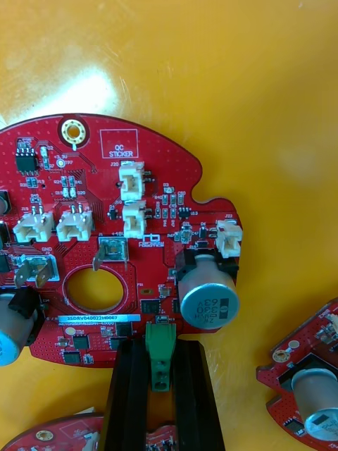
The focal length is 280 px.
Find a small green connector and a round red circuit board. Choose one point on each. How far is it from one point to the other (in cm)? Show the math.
Small green connector: at (160, 337), depth ≈ 9.1 cm
Round red circuit board: at (105, 232), depth ≈ 8.5 cm
Gap across the image ≈ 3.9 cm
Depth gap = 9.1 - 8.5 = 0.6 cm
Total distance = √(gap across the image² + depth gap²) = √(3.9² + 0.6²) = 3.9 cm
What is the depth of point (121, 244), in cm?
8.6
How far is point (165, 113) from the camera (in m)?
0.081
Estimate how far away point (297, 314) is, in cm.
9.8
